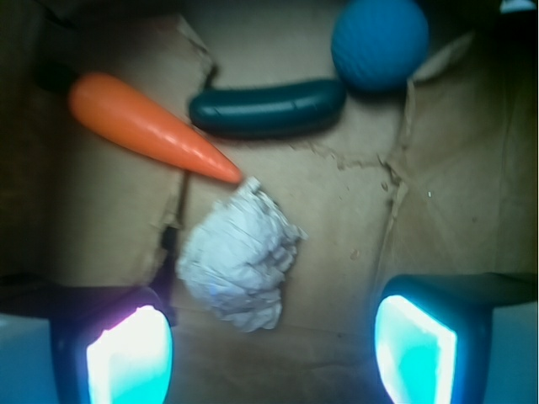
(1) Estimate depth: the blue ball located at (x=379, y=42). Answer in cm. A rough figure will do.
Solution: around 10 cm
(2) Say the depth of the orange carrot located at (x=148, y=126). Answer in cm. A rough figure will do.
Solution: around 13 cm
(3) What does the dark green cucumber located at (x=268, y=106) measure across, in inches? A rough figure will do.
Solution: around 1 in
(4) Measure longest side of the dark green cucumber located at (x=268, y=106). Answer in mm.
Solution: around 71 mm
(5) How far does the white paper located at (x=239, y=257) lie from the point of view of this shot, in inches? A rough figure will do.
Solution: around 4 in
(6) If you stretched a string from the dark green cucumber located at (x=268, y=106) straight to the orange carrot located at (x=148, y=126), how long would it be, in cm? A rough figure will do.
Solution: around 6 cm
